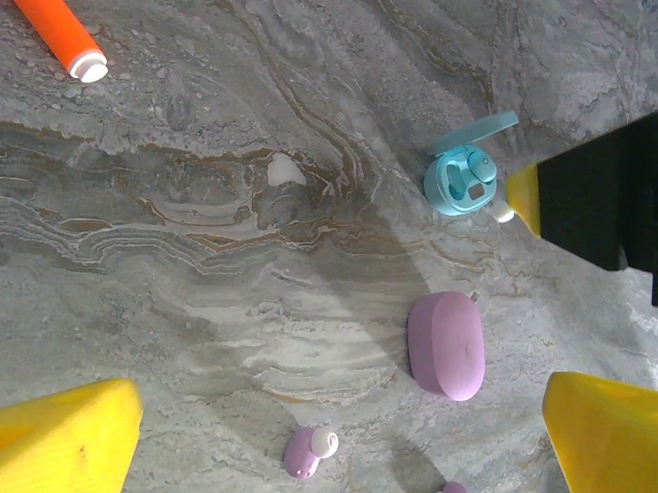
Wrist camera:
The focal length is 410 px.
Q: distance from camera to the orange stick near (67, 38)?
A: 15 cm from the camera.
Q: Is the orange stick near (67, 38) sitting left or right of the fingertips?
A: My answer: left.
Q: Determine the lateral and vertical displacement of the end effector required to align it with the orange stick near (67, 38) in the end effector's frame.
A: Shift 11 cm to the left and 8 cm up.
